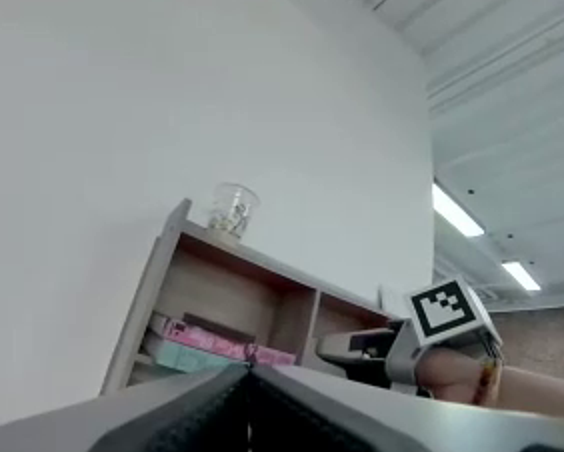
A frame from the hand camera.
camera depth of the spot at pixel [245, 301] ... 26 inches
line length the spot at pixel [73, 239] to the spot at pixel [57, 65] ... 16 inches
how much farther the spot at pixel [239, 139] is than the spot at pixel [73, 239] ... 10 inches
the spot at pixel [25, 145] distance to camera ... 17 inches
